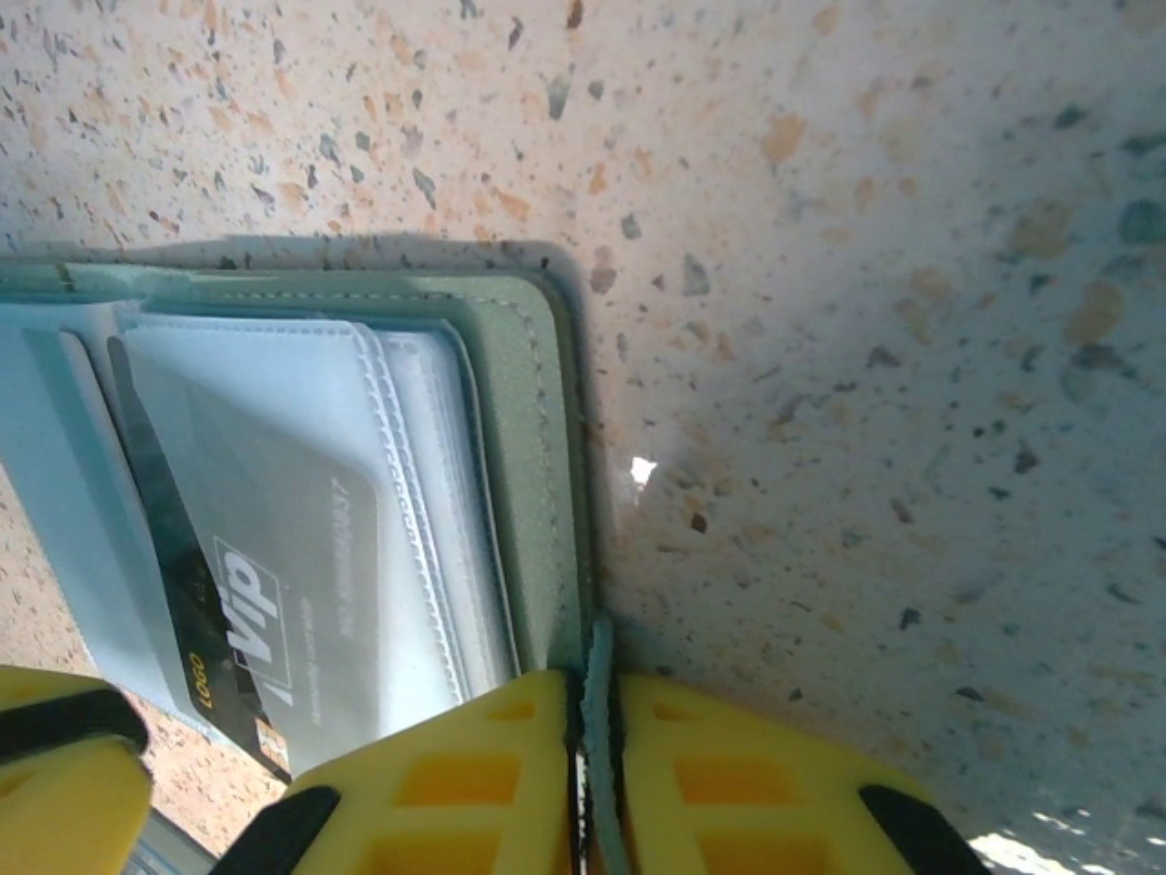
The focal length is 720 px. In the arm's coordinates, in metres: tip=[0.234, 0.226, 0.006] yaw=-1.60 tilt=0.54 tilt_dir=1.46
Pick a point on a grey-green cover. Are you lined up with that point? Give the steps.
Grey-green cover: pixel (520, 456)
Spot straight below the gripper: (603, 700)
Error right in the image ≈ -0.007 m
Error up in the image ≈ 0.037 m
Image right, in the arm's axes = (cos(yaw), sin(yaw)) = (cos(-1.60), sin(-1.60)) = (-0.029, -1.000)
Image up, in the arm's axes = (-sin(yaw), cos(yaw)) = (1.000, -0.029)
Move = error right × image right + error up × image up = -0.007 × (-0.029, -1.000) + 0.037 × (1.000, -0.029) = (0.037, 0.006) m
Goal = tip + move = (0.234, 0.226) + (0.037, 0.006) = (0.271, 0.232) m
Length of the move = √(0.037² + 0.006²) = 0.037 m
Lined up (within 0.02 m)? 0.037 ≥ 0.02, so no
